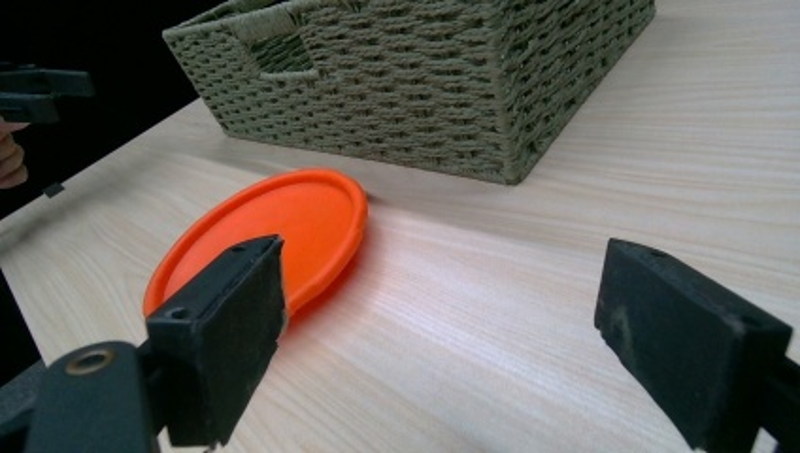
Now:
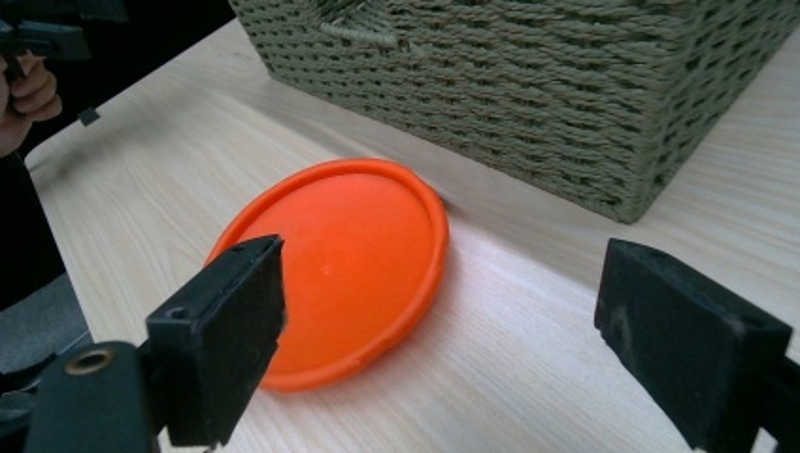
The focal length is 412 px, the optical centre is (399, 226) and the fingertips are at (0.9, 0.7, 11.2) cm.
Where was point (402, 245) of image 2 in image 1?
[331, 228]
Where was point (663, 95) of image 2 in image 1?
[498, 63]
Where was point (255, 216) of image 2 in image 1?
[202, 231]
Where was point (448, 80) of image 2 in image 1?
[360, 95]
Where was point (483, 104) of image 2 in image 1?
[389, 108]
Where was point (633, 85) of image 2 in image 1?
[479, 62]
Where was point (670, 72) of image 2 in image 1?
[497, 44]
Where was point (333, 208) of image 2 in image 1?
[273, 214]
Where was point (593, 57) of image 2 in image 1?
[448, 46]
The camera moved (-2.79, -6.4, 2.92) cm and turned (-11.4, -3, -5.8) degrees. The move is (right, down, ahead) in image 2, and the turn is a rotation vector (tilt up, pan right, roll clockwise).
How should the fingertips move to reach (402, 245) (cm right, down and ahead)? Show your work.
In image 1: (331, 228)
Lens distortion: small
Corrected for the turn = (331, 228) rotated by (11.4, 3, 5.8) degrees = (356, 139)
Shift in y = 139 - 245 = -106 px
Pixels from centre = 139 - 226 = -87 px
Depth = (focal length * move down - pixels from centre * move ahead) / shift = (412 * (-6.4) - (-87) * 2.92) / (-106) = (-2636.8 - (-254.04)) / (-106) = -2382.76 / (-106) = 22.5 cm
Right of the camera = (x - centre x) * depth / focal length = (402 - 399) * 22.5 / 412 = 0.2 cm
Down from the camera = (y - centre y) * depth / focal length = (245 - 226) * 22.5 / 412 = 1.0 cm
From the fingertips = (right, down, depth) - fingertips = (0.2, 1.0, 22.5) - (0.9, 0.7, 11.2) = (-0.7, 0.3, 11.3) cm
Is that point where the fingertips would close? no
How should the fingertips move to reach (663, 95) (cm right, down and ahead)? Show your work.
In image 1: (498, 63)
Lens distortion: small
Corrected for the turn = (498, 63) rotated by (11.4, 3, 5.8) degrees = (556, -31)
Shift in y = -31 - 95 = -126 px
Pixels from centre = -31 - 226 = -257 px
Depth = (focal length * move down - pixels from centre * move ahead) / shift = (412 * (-6.4) - (-257) * 2.92) / (-126) = (-2636.8 - (-750.44)) / (-126) = -1886.36 / (-126) = 15.0 cm
Right of the camera = (x - centre x) * depth / focal length = (663 - 399) * 15.0 / 412 = 9.6 cm
Down from the camera = (y - centre y) * depth / focal length = (95 - 226) * 15.0 / 412 = -4.8 cm
From the fingertips = (right, down, depth) - fingertips = (9.6, -4.8, 15.0) - (0.9, 0.7, 11.2) = (8.7, -5.5, 3.8) cm
Is that point where the fingertips would close? no
